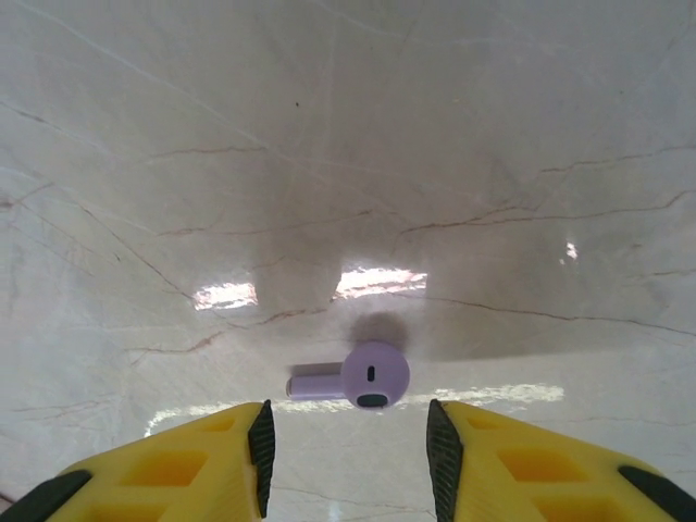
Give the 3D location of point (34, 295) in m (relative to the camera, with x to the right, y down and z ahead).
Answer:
(-0.078, 0.008, 0.107)

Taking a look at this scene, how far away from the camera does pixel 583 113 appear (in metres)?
0.07

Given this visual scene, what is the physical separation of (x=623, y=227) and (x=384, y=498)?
0.10 metres

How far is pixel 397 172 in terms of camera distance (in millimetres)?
82

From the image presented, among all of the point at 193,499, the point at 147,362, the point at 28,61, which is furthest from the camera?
the point at 147,362

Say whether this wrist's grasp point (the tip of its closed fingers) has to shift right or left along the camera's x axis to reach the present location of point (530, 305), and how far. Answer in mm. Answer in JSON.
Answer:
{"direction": "right", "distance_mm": 40}

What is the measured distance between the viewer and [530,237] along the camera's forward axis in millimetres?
86

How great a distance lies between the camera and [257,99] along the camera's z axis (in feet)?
0.26

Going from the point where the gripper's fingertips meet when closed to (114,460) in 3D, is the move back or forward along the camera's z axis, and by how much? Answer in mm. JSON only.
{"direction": "back", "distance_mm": 27}

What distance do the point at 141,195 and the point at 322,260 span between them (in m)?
0.04

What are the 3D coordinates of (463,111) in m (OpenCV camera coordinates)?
(0.021, -0.027, 0.075)

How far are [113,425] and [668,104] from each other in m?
0.16

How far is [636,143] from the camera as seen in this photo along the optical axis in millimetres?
75

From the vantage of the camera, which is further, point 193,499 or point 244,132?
point 244,132

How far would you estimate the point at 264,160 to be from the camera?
8.3 cm

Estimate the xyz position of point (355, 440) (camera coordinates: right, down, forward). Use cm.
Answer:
(0.3, 5.1, 12.2)

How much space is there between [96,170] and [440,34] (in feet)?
0.24

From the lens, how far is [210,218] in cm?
9.1

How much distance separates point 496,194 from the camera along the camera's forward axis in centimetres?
8.2

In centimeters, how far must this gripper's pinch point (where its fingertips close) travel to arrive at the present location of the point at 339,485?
5.3

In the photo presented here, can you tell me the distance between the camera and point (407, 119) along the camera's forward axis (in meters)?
0.08

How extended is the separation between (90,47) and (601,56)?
8.8 centimetres

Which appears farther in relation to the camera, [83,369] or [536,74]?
[83,369]

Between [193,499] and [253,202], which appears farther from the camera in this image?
[253,202]

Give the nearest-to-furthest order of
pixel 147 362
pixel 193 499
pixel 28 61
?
1. pixel 193 499
2. pixel 28 61
3. pixel 147 362

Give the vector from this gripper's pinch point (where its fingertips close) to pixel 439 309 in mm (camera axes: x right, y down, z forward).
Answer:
(20, -25, 4)

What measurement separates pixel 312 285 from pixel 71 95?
0.199 feet
